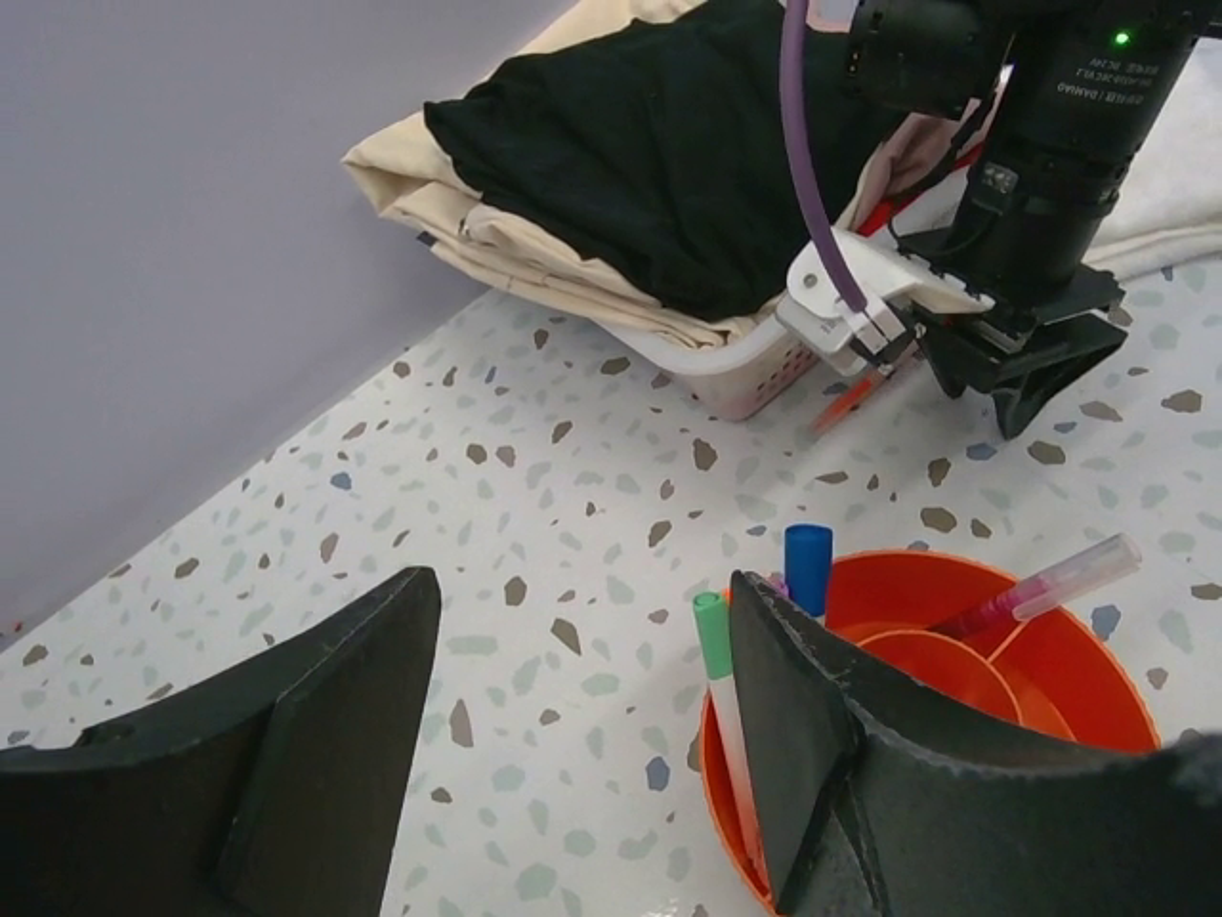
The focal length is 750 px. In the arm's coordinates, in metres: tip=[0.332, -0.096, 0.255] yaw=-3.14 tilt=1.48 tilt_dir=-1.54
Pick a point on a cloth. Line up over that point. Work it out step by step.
Cloth: at (405, 172)
Where the gripper would land: (721, 780)
Error right in the picture: about -0.161 m
Error up in the picture: about 0.359 m
Picture right, in the arm's axes = (cos(yaw), sin(yaw)) = (cos(-3.14), sin(-3.14)) = (-1.000, -0.002)
Picture up, in the arm's axes = (-sin(yaw), cos(yaw)) = (0.002, -1.000)
Move = error right * picture right + error up * picture up = -0.161 * (-1.000, -0.002) + 0.359 * (0.002, -1.000) = (0.162, -0.359) m
New position = tip + move = (0.332, -0.096) + (0.162, -0.359) = (0.494, -0.455) m
Distance to move = sqrt(0.162^2 + (-0.359)^2) = 0.394 m
Already lined up (within 0.02 m)? 0.394 >= 0.02, so no
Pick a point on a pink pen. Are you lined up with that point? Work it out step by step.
Pink pen: at (1114, 558)
Where the gripper would land: (721, 780)
Error right in the picture: about 0.141 m
Error up in the picture: about 0.050 m
Picture right, in the arm's axes = (cos(yaw), sin(yaw)) = (cos(-3.14), sin(-3.14)) = (-1.000, -0.002)
Picture up, in the arm's axes = (-sin(yaw), cos(yaw)) = (0.002, -1.000)
Move = error right * picture right + error up * picture up = 0.141 * (-1.000, -0.002) + 0.050 * (0.002, -1.000) = (-0.141, -0.050) m
New position = tip + move = (0.332, -0.096) + (-0.141, -0.050) = (0.191, -0.146) m
Distance to move = sqrt((-0.141)^2 + (-0.050)^2) = 0.150 m
Lined up (within 0.02 m)? 0.150 >= 0.02, so no
